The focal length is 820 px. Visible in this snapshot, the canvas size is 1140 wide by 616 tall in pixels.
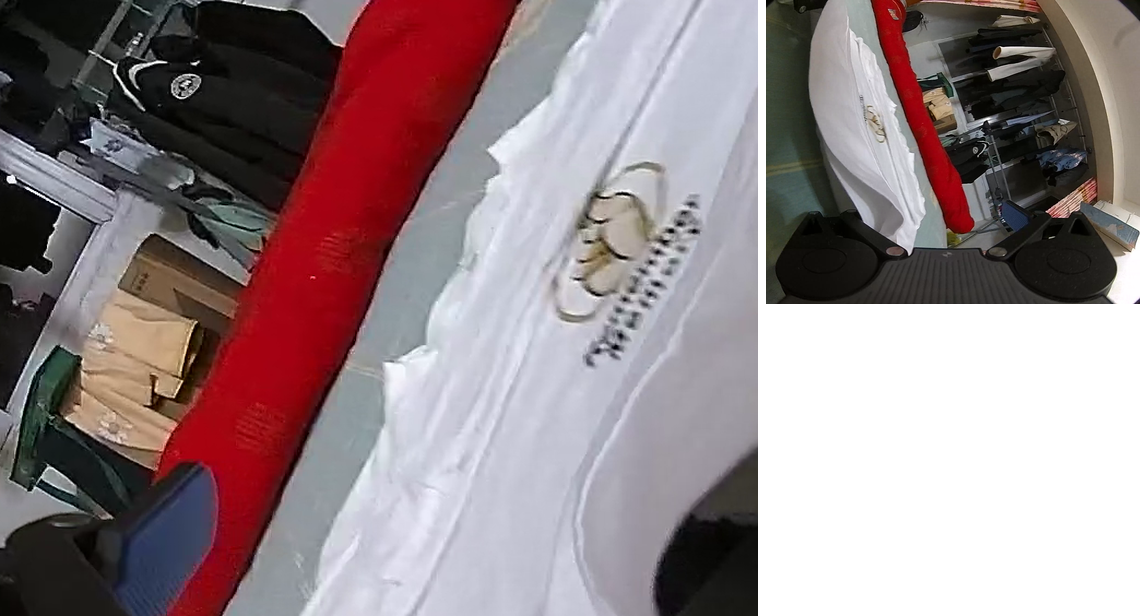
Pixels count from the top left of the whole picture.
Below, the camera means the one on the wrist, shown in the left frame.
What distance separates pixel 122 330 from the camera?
1.85 m

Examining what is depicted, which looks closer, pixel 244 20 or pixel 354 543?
pixel 354 543

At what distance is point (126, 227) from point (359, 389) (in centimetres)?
188.7

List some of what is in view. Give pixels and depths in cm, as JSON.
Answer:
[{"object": "long red roll", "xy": [391, 185], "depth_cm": 83.4}]

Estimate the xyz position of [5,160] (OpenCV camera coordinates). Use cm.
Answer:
(-120.4, -47.1, 240.5)

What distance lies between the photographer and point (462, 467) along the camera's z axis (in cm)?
36.8

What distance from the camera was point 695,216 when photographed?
279 mm

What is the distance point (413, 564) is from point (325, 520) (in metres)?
0.23

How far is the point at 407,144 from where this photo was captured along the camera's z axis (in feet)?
2.75

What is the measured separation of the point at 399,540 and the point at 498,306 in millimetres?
132

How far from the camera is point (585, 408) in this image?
0.29 meters

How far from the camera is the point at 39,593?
8.6cm

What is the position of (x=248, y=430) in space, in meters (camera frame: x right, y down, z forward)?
(-0.128, 0.121, 0.788)

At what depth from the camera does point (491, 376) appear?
39.0cm

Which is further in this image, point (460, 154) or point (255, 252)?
point (255, 252)

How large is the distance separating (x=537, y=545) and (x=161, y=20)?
2318 millimetres

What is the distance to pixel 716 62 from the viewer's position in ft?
1.05

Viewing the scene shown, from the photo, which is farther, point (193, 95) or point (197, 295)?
point (197, 295)
